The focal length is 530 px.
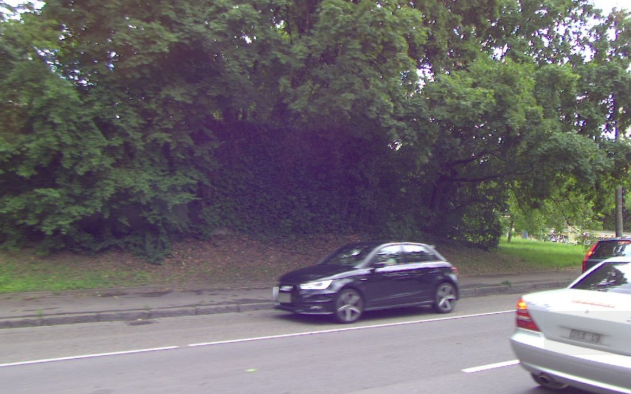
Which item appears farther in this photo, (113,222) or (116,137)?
(113,222)

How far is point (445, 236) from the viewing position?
24784 mm

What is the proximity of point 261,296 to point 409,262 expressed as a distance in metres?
3.30

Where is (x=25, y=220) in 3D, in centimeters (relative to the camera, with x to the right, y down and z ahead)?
(-679, 51, 1201)

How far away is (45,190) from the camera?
11.7 metres

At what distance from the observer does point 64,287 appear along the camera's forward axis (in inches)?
443

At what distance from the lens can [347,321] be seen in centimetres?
890

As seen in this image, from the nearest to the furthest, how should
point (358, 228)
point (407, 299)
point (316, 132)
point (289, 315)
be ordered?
1. point (289, 315)
2. point (407, 299)
3. point (316, 132)
4. point (358, 228)

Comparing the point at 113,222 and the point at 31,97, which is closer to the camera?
the point at 31,97

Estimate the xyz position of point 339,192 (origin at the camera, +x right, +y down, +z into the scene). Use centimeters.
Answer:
(80, -13, 1898)

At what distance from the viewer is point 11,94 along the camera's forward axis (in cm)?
1123

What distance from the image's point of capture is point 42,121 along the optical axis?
11.4m

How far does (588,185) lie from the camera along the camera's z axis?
23282 mm

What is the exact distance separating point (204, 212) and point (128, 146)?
330 centimetres

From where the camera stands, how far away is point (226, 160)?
16.5 meters

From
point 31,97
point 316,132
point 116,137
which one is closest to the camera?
point 31,97

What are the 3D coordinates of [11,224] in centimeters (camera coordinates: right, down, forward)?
(-764, 66, 1286)

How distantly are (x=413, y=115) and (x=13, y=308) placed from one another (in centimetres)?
1070

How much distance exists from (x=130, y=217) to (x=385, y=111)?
804 centimetres

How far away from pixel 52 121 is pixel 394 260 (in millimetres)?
8027

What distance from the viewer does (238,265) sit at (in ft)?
48.6

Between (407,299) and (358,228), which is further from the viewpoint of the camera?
(358,228)

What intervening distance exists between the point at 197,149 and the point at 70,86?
12.3ft
